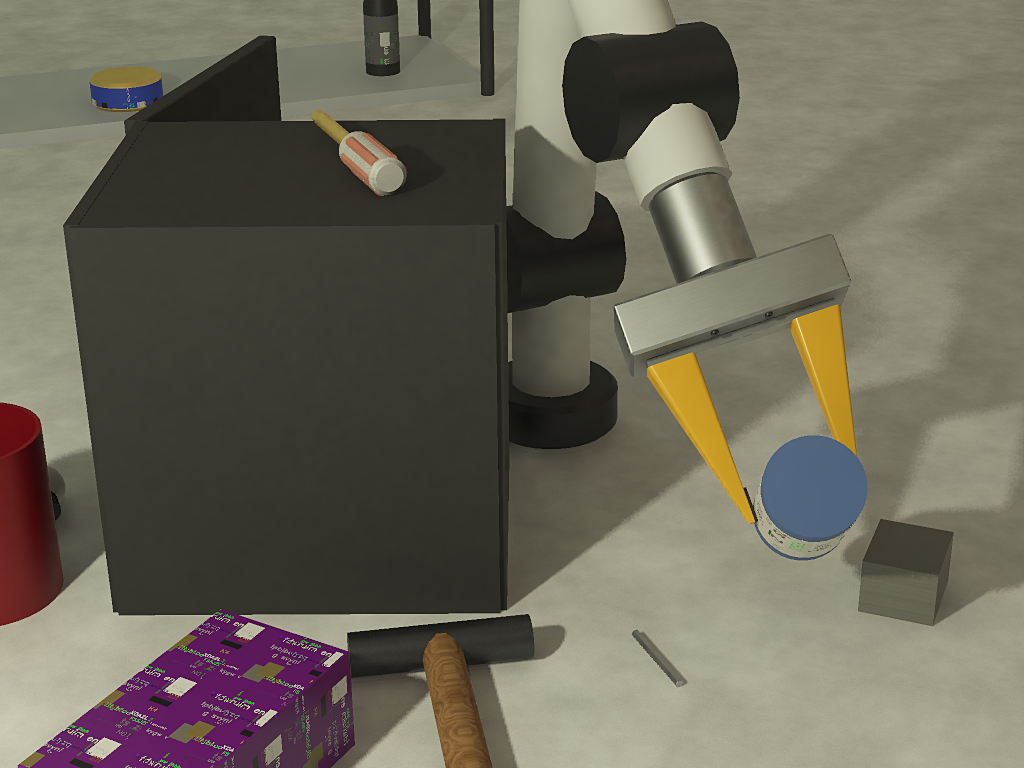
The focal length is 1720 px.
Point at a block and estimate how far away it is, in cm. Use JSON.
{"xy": [905, 572], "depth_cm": 106.2}
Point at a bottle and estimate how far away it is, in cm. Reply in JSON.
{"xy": [809, 497], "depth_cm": 95.5}
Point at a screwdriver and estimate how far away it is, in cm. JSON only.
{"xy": [365, 156], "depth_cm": 102.1}
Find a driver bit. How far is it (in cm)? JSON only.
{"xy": [657, 658], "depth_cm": 103.4}
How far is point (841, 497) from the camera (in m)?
0.954
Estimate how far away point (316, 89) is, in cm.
212.5
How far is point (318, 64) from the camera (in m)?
2.232
